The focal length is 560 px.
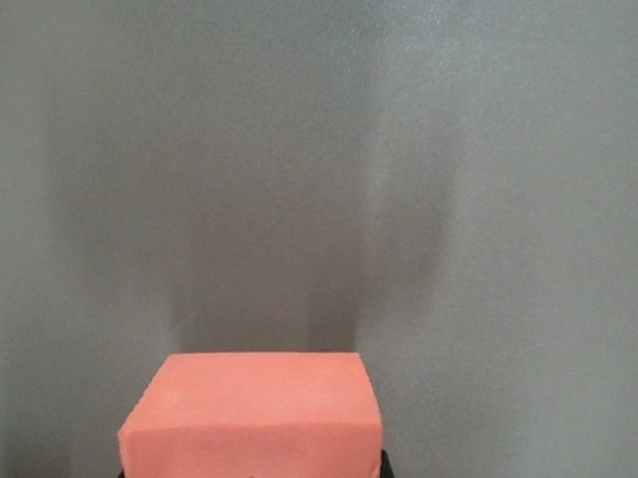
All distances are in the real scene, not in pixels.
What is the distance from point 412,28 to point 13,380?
0.666ft

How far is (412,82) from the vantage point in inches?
7.94

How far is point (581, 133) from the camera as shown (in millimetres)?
201

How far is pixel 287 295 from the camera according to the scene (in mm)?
209

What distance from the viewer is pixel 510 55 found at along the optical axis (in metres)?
0.200

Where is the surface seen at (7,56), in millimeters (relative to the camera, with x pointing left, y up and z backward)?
(115, 67, -205)

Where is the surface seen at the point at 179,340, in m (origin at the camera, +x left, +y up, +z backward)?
(0.054, -0.039, -0.212)

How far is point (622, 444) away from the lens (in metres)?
0.209

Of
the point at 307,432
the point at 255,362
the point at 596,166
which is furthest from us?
the point at 596,166

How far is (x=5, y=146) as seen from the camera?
20.8 cm

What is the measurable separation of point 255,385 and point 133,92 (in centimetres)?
12.1

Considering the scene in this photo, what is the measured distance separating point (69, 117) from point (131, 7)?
4.5 cm

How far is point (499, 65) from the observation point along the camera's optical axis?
0.200 meters

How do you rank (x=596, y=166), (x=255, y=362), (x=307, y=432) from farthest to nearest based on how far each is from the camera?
(x=596, y=166) → (x=255, y=362) → (x=307, y=432)

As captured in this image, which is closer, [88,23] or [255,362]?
[255,362]

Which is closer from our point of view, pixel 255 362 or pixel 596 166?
pixel 255 362

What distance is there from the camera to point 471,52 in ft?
0.658

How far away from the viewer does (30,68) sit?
20.5cm

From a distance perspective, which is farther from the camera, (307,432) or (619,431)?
(619,431)

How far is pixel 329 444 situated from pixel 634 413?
0.473 feet

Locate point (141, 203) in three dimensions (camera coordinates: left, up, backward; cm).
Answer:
(6.6, 1.3, -20.8)

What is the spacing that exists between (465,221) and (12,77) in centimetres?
17.5

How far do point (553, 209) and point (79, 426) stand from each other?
200mm
